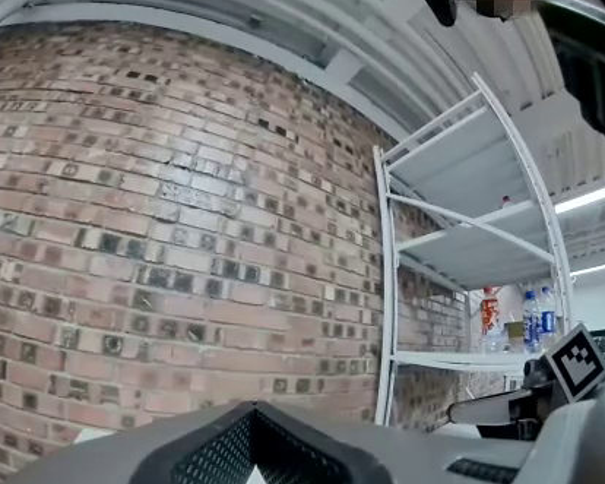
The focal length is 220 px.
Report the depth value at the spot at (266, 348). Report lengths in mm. About 556 mm.
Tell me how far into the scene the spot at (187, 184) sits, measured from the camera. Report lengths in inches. 23.2 in or so.
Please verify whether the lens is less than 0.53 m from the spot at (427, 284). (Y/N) N
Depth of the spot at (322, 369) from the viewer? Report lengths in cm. Looks like 63.4 cm.
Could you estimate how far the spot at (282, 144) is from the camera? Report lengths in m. 0.858 m or so.
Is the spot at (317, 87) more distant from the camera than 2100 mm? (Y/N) N
